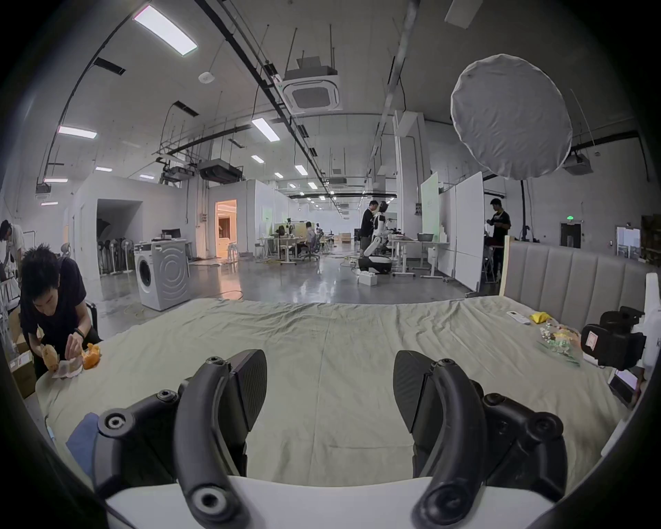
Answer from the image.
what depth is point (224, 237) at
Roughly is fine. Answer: 695 cm
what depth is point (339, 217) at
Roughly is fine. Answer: 745 cm
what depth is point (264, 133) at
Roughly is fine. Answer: 391 cm
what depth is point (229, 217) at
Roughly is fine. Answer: 689 cm
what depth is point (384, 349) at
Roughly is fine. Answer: 57 cm
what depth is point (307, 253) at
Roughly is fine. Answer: 661 cm
